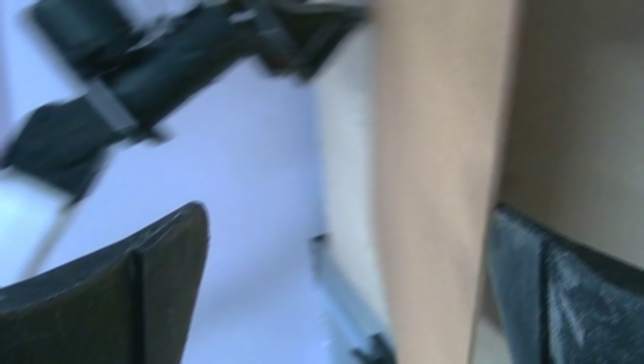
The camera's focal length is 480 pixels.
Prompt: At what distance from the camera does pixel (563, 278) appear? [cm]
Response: 9.2 cm from the camera.

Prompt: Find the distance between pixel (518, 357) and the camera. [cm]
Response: Approximately 11.8 cm.

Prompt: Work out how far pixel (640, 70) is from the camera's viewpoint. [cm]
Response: It's 19.1 cm away.

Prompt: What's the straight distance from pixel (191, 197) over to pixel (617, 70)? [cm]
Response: ~51.0 cm

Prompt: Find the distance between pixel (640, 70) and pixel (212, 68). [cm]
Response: Estimated: 28.2 cm.

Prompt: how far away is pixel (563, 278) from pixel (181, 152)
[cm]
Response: About 54.0 cm.

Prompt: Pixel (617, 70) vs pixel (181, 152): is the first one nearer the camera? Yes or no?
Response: yes

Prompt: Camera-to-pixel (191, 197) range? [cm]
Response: About 61.2 cm.

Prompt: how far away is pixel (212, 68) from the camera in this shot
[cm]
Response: 36.6 cm, roughly.

